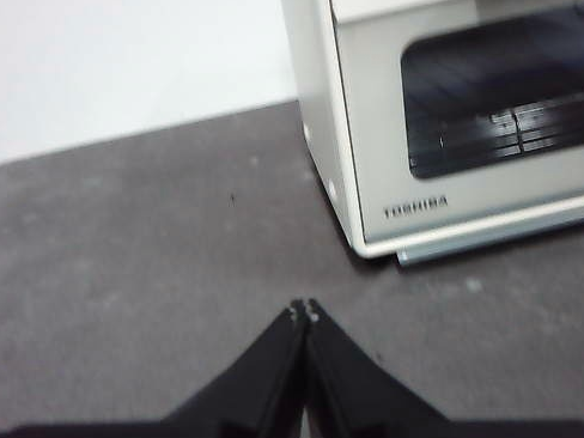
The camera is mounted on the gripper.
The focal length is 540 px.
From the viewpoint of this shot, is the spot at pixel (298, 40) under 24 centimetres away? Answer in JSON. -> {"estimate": false}
